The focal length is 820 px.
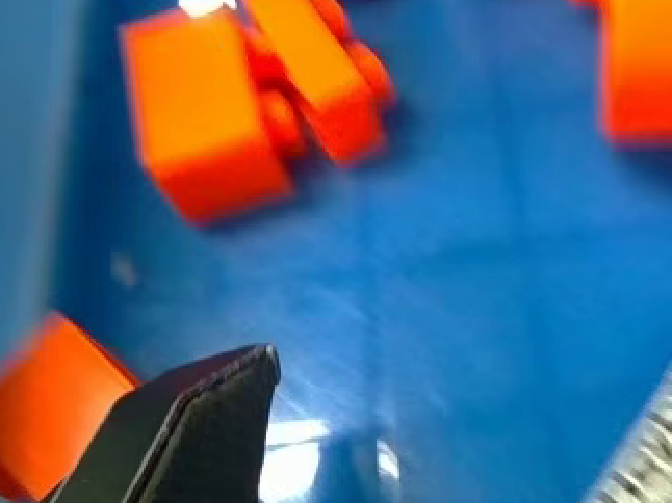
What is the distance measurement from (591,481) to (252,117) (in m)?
0.075

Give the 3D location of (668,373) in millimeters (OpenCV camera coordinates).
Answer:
(47, 17, 111)

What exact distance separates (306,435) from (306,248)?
0.031 m

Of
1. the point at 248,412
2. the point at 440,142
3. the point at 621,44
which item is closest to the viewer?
the point at 248,412

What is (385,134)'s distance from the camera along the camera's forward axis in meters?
0.143

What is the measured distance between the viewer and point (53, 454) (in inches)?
4.25

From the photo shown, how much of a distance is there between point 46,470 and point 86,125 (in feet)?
0.227

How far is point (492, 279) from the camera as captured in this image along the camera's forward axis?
125 mm

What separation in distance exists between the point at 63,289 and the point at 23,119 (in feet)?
0.117

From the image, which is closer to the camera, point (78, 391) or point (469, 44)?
point (78, 391)

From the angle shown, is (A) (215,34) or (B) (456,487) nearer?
(B) (456,487)

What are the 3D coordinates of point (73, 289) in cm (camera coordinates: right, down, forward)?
(-4.1, 0.6, 13.6)

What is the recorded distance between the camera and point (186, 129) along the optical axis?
133 millimetres

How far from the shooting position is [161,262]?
0.450ft

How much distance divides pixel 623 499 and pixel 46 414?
75 mm

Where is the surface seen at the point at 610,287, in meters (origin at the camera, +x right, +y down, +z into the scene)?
(0.041, 0.005, 0.119)

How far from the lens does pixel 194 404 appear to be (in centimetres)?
8.0

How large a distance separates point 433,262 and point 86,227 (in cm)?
5.8

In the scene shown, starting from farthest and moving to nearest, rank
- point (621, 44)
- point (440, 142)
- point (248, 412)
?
point (440, 142), point (621, 44), point (248, 412)

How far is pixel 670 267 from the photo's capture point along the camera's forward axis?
0.389 ft

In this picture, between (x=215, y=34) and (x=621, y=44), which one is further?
(x=215, y=34)

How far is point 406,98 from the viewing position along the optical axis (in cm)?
14.6

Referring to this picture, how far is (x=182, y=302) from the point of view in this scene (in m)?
0.133
